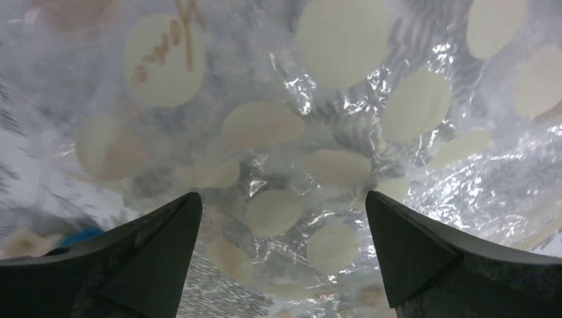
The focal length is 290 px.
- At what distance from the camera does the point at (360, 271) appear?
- about 8.0 in
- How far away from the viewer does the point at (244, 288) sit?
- about 8.0 in
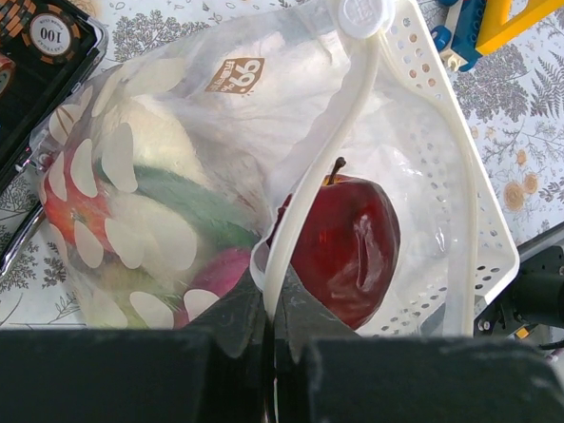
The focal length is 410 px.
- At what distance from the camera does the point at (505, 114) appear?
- about 21.1 in
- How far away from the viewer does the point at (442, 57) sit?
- about 18.6 in
